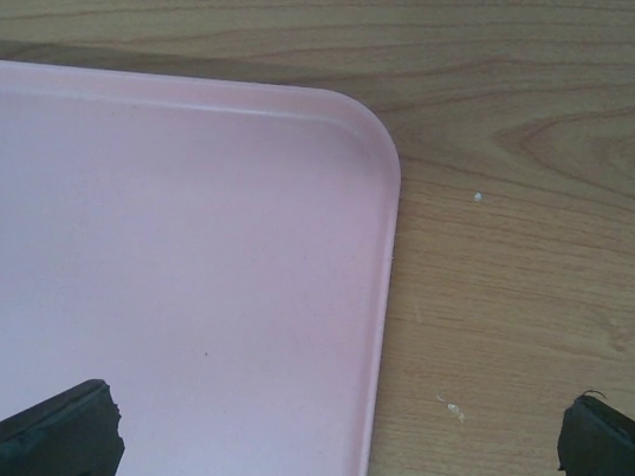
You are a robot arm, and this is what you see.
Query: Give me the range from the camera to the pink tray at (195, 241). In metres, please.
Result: 0.192 metres
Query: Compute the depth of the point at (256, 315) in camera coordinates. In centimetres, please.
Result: 18.7 centimetres
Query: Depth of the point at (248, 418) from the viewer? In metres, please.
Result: 0.184 metres
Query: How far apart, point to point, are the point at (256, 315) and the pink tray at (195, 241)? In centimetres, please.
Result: 3.9 centimetres
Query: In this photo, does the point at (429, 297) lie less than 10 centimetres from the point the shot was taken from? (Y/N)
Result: N
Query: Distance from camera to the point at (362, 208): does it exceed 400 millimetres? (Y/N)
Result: N
